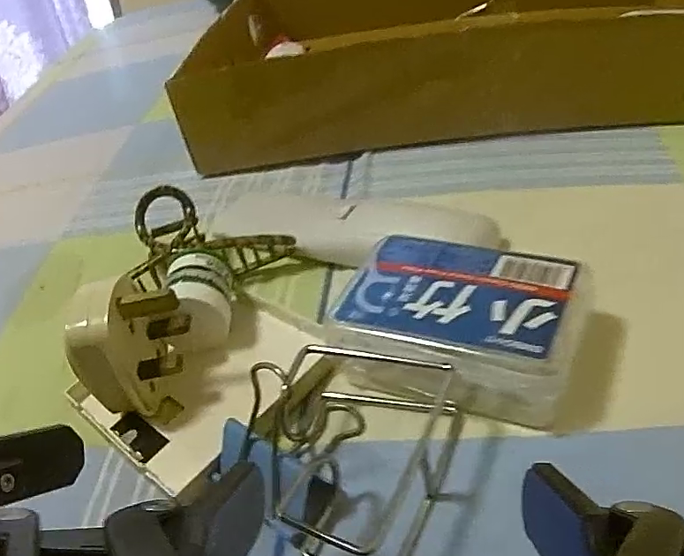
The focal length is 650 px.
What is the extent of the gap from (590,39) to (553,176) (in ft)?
0.250

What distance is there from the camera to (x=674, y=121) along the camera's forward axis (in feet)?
1.079

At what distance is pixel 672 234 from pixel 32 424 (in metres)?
0.291

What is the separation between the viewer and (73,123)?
20.48 inches

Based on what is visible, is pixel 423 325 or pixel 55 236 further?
pixel 55 236

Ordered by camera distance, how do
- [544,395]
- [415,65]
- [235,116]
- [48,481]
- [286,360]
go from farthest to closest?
[235,116]
[415,65]
[286,360]
[544,395]
[48,481]

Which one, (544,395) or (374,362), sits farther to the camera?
(374,362)

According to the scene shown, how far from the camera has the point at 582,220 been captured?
0.285 metres

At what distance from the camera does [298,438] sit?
0.736ft

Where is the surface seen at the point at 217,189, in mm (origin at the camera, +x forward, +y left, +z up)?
(378, 72, 52)

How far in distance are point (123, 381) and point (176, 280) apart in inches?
2.03

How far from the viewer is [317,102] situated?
351 millimetres

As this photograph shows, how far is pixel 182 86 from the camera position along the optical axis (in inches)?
13.79

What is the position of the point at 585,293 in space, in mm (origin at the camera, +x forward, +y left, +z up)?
(215, -83, -5)

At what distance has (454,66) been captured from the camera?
0.327 m

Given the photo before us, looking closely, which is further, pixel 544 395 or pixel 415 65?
pixel 415 65

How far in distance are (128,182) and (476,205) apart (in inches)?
9.00

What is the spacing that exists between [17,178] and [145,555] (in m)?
0.459

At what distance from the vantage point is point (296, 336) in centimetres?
26.7

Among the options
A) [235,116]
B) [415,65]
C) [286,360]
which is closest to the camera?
[286,360]

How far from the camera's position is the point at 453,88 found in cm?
33.6

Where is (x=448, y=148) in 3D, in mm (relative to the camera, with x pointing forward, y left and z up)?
(354, -58, 71)

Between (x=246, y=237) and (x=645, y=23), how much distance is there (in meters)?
0.227
